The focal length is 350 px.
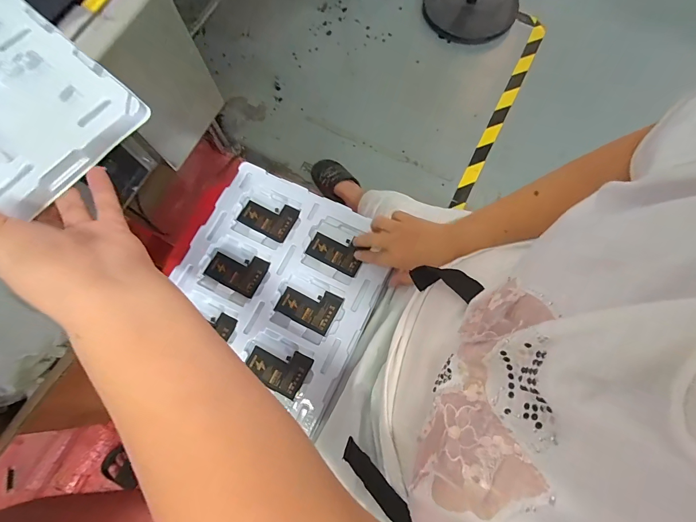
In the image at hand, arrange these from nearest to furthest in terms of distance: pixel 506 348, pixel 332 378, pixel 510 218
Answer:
1. pixel 506 348
2. pixel 510 218
3. pixel 332 378

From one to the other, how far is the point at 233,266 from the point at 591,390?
0.46m

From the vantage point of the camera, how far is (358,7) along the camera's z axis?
1.33 meters

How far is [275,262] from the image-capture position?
1.666 ft

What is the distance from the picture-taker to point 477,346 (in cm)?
21.1

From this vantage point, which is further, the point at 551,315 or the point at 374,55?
the point at 374,55

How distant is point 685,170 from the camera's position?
0.538ft

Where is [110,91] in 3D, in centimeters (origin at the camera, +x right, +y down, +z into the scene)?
(-18.3, -13.0, 27.0)

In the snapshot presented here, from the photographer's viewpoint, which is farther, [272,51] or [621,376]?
[272,51]

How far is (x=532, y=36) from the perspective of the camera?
1.28m

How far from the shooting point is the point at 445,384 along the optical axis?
0.749ft

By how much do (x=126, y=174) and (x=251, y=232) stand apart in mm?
171

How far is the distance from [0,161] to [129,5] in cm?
18.0

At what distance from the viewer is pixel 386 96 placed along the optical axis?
1.22 meters

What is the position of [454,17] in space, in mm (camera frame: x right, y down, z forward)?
(381, -873, 1257)

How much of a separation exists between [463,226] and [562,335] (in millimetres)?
250

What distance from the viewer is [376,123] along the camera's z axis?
1.21m

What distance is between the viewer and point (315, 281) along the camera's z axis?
0.51 m

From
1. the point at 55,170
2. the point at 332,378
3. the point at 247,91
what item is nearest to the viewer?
the point at 55,170

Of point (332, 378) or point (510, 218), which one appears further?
point (332, 378)

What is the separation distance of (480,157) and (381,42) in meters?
0.57

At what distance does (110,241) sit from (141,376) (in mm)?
86

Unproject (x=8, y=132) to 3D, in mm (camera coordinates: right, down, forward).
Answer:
(-265, -101, 274)
